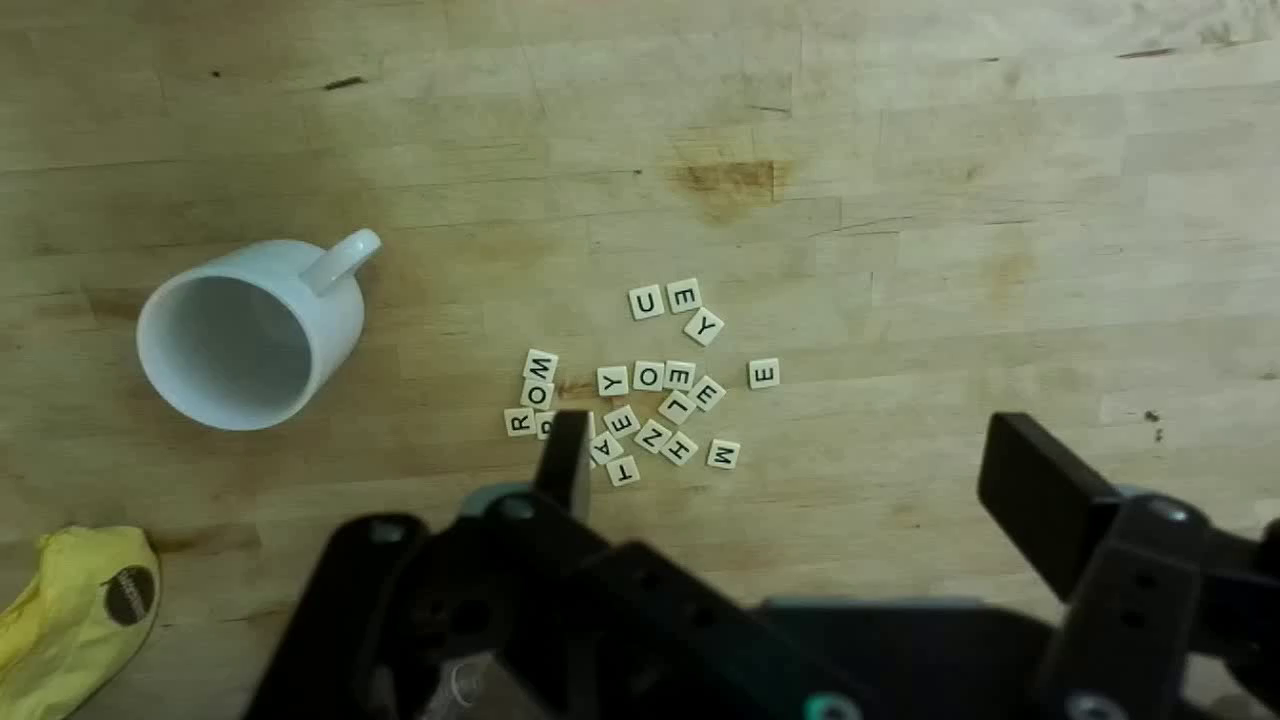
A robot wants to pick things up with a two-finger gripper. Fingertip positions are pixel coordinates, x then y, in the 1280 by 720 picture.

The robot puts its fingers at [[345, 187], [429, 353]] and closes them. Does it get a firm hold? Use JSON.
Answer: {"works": false, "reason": "misses"}

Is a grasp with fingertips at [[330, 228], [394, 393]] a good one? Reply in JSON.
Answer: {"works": false, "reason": "slips"}

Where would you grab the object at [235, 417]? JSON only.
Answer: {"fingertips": [[253, 241], [312, 407]]}

